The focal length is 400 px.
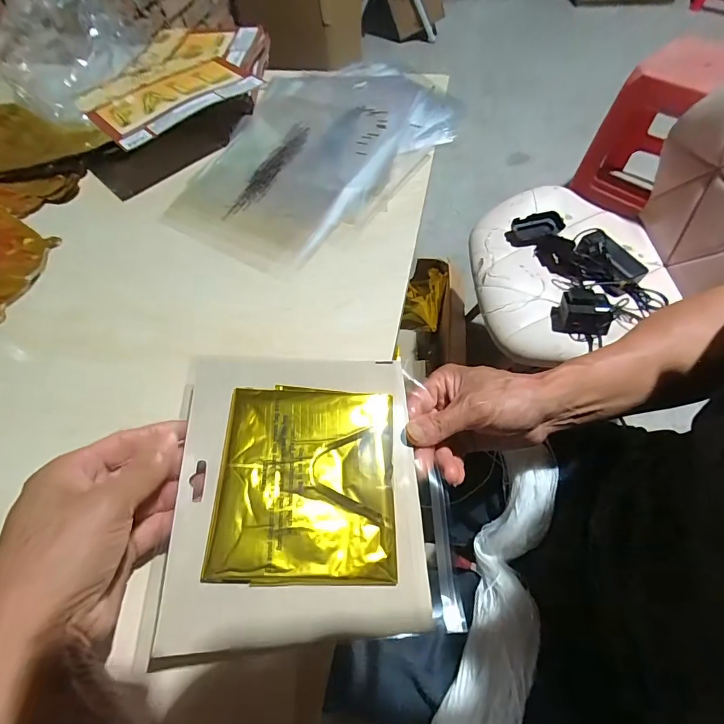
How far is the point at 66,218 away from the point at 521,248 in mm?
778

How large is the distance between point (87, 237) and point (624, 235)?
3.137 feet

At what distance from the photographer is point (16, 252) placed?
0.442m

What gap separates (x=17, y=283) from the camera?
422mm

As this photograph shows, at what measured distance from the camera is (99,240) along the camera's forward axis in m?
0.457

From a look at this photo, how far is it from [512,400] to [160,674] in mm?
294

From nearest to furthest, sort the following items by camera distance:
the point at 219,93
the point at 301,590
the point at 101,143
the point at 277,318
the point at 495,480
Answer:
the point at 301,590 → the point at 277,318 → the point at 495,480 → the point at 219,93 → the point at 101,143

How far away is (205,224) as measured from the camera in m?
0.456

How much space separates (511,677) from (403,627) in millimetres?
158

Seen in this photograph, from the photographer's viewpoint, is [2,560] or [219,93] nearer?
[2,560]

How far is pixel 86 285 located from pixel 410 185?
1.201 ft

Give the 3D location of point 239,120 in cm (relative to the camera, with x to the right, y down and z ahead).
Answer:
(-16.1, -31.8, 53.2)

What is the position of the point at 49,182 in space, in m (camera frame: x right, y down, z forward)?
(-0.393, -0.226, 0.508)

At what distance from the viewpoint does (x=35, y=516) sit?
0.667 ft

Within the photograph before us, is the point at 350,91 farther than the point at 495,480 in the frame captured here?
Yes

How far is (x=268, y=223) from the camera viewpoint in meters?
0.447

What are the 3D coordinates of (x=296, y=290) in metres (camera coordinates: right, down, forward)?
(-0.064, -0.070, 0.395)

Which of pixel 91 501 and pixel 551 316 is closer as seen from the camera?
pixel 91 501

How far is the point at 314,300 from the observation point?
15.17 inches

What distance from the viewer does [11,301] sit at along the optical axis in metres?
0.412

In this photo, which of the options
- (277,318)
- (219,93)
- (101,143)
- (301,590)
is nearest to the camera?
(301,590)

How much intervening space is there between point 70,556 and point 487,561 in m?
0.363

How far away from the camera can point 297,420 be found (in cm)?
29.8
